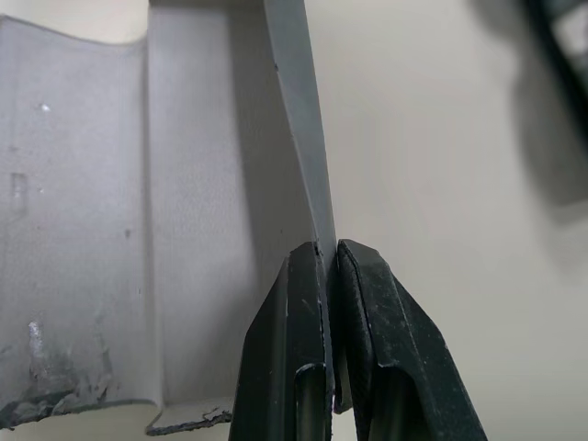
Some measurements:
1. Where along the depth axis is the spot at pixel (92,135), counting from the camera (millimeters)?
133
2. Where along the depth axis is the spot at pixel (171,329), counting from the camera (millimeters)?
108
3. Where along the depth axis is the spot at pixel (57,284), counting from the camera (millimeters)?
114
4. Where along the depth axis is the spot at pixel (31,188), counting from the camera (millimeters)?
125
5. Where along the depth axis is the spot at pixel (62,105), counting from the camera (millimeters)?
137
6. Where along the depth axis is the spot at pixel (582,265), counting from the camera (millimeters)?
133
